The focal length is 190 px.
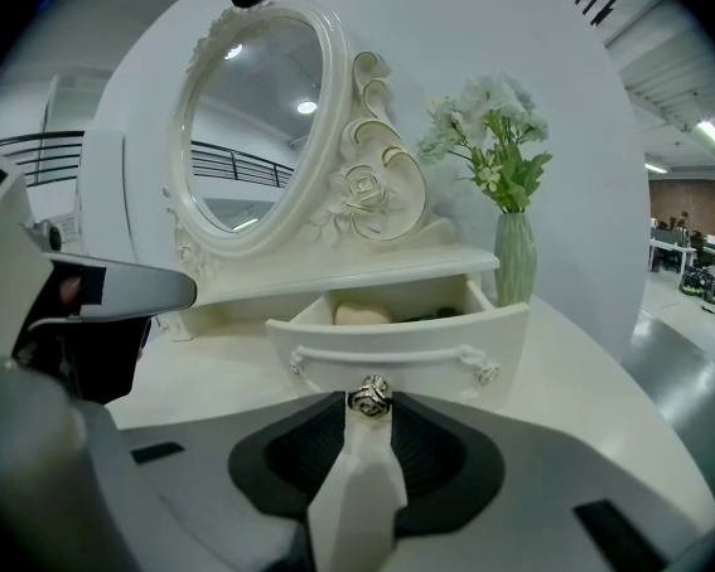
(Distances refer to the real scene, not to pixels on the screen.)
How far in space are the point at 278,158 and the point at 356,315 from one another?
5.937 metres

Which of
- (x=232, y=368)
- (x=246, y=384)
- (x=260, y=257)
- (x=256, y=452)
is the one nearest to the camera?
(x=256, y=452)

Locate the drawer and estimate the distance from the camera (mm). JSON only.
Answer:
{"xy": [399, 343], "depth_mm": 98}

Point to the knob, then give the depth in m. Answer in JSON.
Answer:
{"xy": [371, 394], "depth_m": 0.095}

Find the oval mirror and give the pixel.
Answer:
(255,134)

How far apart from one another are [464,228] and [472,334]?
0.257 m

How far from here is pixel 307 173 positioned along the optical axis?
26.7 centimetres

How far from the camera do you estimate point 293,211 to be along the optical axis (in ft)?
0.967

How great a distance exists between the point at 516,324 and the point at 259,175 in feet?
18.479

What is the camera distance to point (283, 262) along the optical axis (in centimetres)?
34.6

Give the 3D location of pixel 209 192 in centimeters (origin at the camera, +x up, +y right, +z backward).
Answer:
(207.2, -321.1, -338.3)

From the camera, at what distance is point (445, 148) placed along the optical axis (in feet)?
0.518

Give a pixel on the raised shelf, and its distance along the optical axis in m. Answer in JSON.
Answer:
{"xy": [336, 274], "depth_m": 0.179}

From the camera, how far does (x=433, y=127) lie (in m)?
0.156

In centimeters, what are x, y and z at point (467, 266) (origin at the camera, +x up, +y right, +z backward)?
(1.6, 8.7, -13.8)

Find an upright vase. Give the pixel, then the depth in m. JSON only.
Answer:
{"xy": [515, 258], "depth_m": 0.184}

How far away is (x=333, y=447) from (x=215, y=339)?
389 mm

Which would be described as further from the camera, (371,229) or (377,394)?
(371,229)

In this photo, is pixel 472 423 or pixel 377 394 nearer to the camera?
pixel 472 423

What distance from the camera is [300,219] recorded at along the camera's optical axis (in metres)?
0.305

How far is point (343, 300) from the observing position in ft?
0.651

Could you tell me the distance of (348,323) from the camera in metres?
0.188
